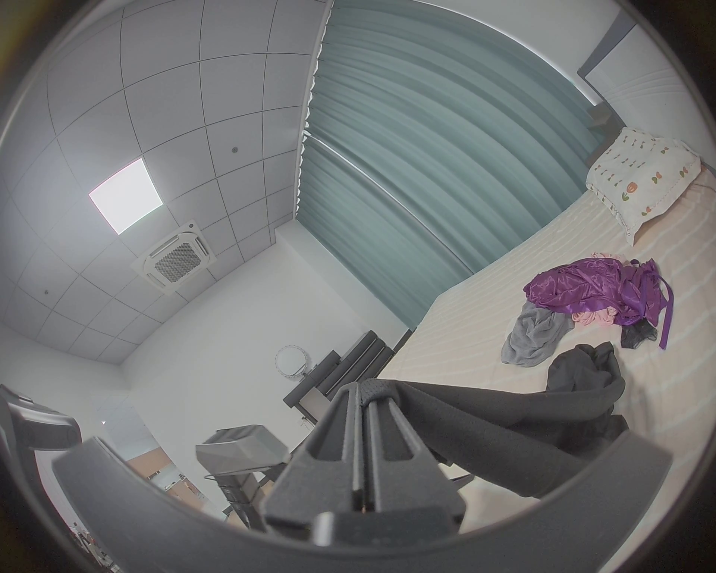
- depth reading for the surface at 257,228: 2.81m
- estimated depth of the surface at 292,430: 2.38m
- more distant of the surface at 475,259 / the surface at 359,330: the surface at 359,330
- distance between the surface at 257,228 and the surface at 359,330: 2.36m
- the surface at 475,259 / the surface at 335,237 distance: 2.03m
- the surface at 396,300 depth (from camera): 2.89m
